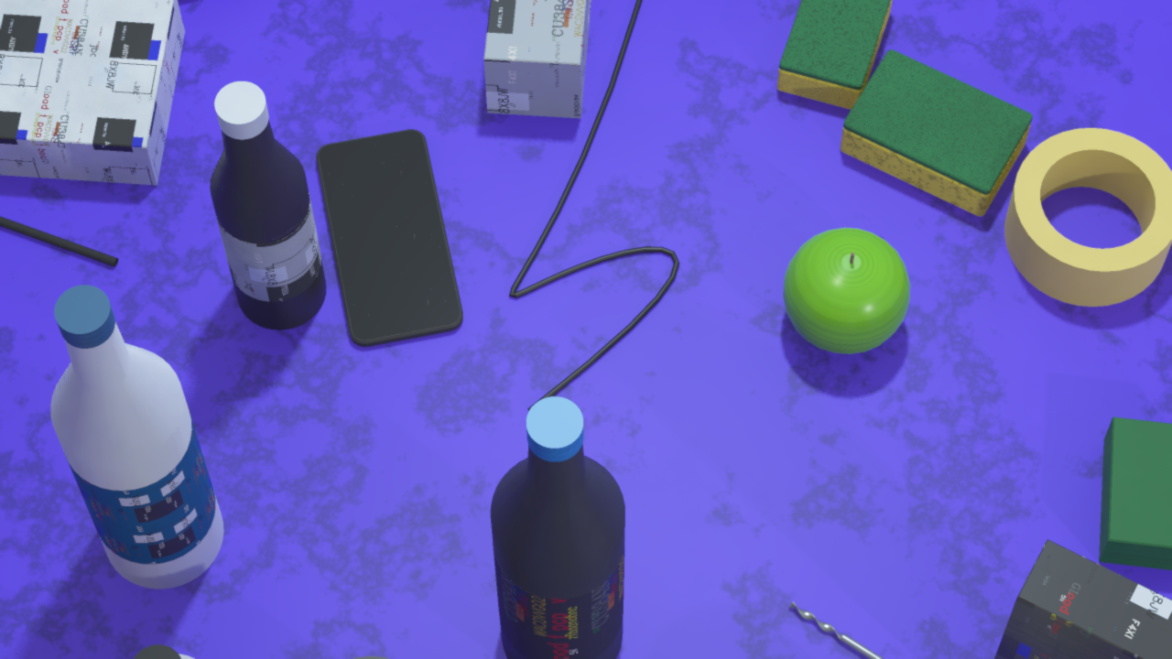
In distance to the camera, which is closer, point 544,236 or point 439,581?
point 439,581

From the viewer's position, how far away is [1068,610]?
1.454 meters

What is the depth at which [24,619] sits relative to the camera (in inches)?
65.15

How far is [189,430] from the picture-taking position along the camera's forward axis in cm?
154.1

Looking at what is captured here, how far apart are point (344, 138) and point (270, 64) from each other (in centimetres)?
8.2

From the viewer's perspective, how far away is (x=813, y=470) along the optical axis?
5.578 feet

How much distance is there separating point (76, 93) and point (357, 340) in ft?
0.845

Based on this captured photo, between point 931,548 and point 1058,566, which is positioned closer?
point 1058,566

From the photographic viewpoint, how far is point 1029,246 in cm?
173.4

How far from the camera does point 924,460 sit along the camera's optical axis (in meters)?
1.703

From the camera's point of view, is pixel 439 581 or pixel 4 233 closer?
pixel 439 581

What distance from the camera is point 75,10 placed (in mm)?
1810

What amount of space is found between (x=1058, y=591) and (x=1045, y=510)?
232 millimetres

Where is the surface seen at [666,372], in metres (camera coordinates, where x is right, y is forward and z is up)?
(0.053, 1.734, -0.028)

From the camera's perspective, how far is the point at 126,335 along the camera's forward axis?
5.736ft

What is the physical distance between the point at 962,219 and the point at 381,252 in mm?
393

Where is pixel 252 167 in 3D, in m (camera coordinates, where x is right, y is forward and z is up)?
(-0.201, 1.594, 0.098)

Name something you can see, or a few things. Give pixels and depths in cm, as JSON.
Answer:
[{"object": "bottle", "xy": [558, 545], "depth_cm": 145.3}]
